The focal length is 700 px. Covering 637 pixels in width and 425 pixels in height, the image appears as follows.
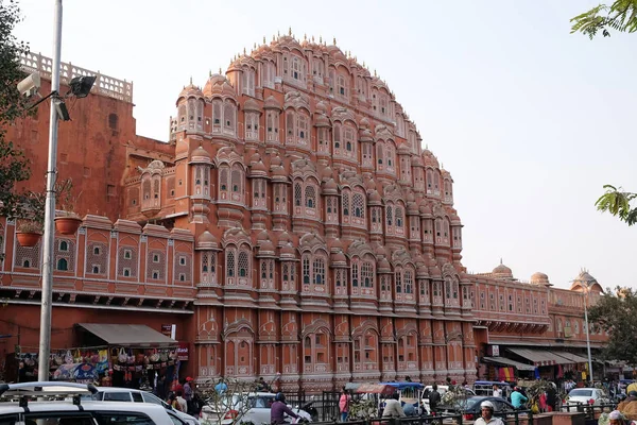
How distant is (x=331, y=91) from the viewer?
4741cm

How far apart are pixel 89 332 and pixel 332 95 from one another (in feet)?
80.1

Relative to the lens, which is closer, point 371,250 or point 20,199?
point 20,199

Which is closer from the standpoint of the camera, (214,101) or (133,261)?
(133,261)

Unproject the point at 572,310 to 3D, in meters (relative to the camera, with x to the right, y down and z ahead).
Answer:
(24.31, 9.39, 67.31)

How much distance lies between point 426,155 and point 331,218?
1316 cm

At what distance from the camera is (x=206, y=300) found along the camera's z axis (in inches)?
1350

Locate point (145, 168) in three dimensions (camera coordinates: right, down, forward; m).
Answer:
(-9.63, -2.46, 39.28)

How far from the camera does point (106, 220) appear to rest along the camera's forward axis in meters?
31.2

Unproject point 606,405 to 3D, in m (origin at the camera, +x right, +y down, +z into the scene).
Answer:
(8.08, 5.40, 19.73)

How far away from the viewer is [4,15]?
1866cm

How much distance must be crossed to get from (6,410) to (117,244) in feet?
81.8

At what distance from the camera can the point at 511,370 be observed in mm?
53438

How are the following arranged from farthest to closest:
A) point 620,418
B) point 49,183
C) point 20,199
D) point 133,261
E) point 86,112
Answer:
point 86,112 > point 133,261 > point 20,199 > point 49,183 > point 620,418

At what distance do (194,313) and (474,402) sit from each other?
15.9 meters

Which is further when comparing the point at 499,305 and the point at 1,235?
the point at 499,305

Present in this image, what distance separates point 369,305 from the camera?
43.1m

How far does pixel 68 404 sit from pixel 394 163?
43.0 meters

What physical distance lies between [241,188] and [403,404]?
16941mm

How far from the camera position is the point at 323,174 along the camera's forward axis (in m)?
43.2

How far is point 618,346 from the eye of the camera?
51469mm

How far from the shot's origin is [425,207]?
50.2m

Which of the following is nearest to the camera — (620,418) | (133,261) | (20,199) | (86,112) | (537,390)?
(620,418)
